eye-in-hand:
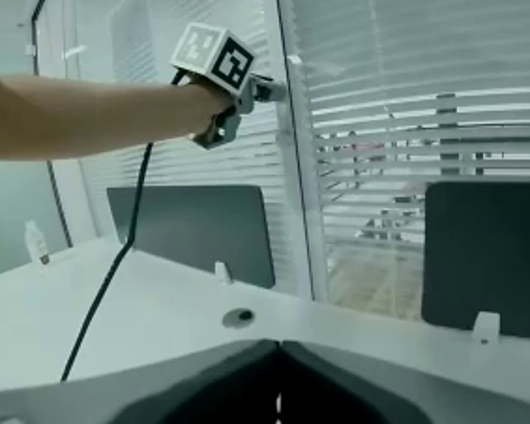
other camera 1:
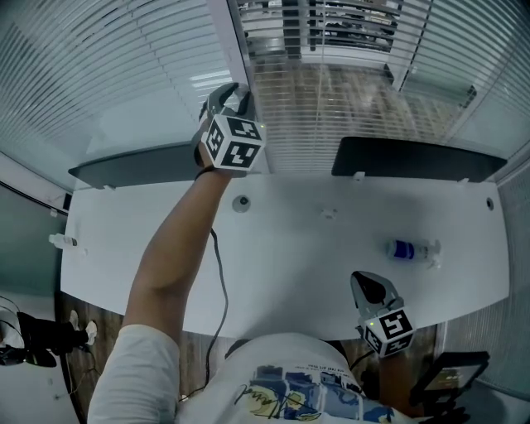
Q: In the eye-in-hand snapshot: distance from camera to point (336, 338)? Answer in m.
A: 0.453 metres
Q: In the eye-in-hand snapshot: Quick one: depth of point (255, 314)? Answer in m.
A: 0.557 metres
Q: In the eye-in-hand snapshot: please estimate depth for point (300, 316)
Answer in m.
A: 0.531 metres
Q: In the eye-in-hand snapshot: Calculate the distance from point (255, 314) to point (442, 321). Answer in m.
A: 0.345 metres
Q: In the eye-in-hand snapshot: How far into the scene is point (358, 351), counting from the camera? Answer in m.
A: 0.412 metres
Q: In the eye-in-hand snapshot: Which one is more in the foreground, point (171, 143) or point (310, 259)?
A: point (310, 259)
